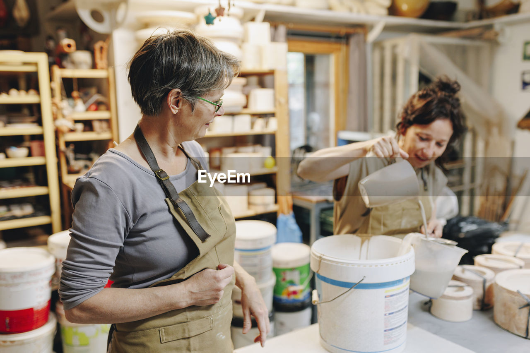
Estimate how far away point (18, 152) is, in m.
2.54
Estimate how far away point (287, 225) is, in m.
3.18
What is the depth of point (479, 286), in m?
1.44
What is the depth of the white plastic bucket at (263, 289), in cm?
226.8
